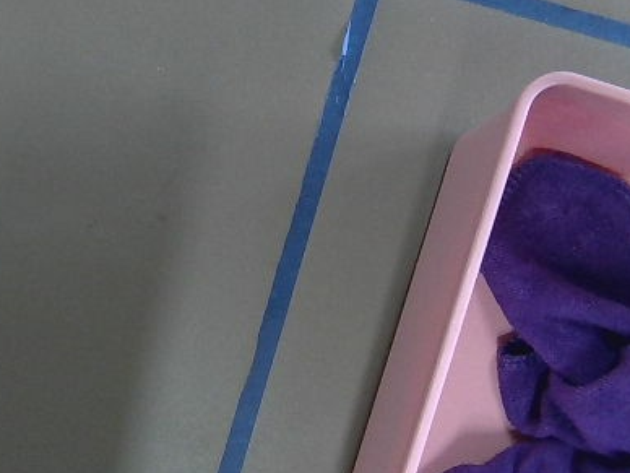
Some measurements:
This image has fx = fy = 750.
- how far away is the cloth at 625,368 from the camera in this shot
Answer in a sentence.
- The z-distance from the camera to the cloth at 625,368 is 31.2cm.
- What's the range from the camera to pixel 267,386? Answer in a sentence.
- The camera sees pixel 267,386 at a depth of 35.4cm.
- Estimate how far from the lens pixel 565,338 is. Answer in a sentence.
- The z-distance from the camera to pixel 565,338 is 33.5cm.
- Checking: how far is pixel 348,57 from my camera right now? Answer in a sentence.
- Seen from the camera, pixel 348,57 lies at a depth of 34.6cm.
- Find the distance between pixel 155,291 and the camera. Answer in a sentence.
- Relative to the camera, pixel 155,291 sits at a depth of 34.6cm.
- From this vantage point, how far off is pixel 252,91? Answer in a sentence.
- The photo places pixel 252,91 at a depth of 34.3cm.
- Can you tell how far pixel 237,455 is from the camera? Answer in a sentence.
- The distance between the lens and pixel 237,455 is 35.4cm.
